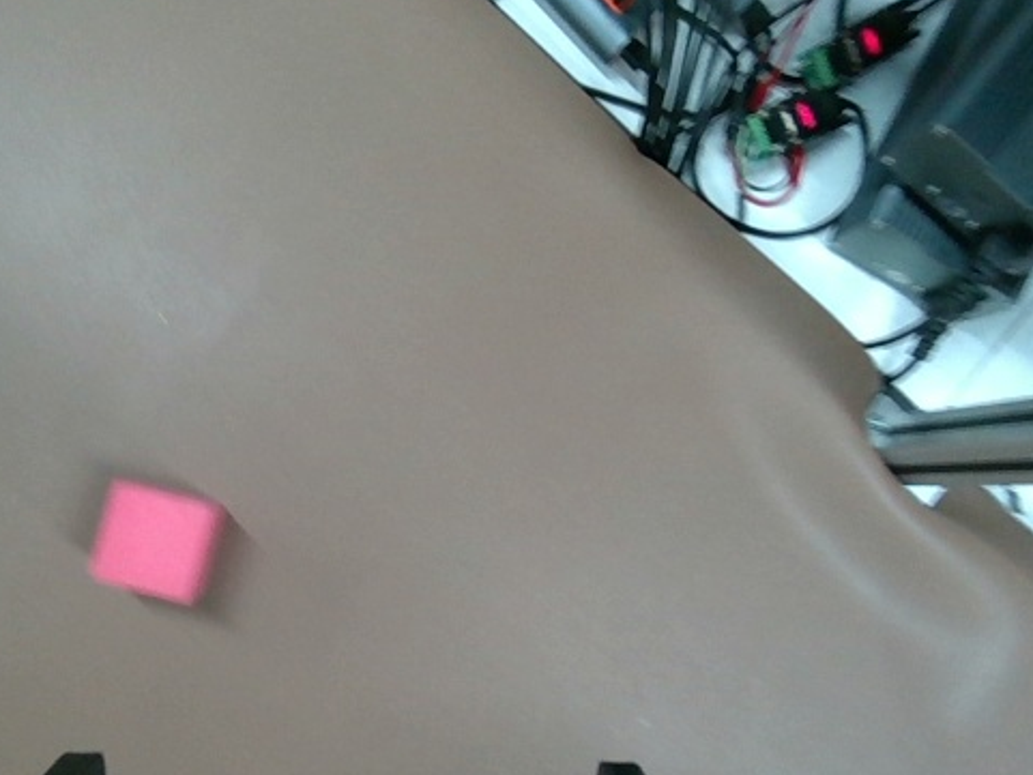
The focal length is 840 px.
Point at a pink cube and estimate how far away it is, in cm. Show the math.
Location: (155, 542)
Opposite edges: (101, 527), (213, 557)
Apparent span = sqrt((213 - 101)**2 + (557 - 527)**2) = 116 px
Real span ~ 6.8 cm
Depth = focal length * real span / apparent span = 840 * 6.8 / 116 = 49.2 cm
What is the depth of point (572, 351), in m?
0.583
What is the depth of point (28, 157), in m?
0.550
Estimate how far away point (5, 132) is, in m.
0.549
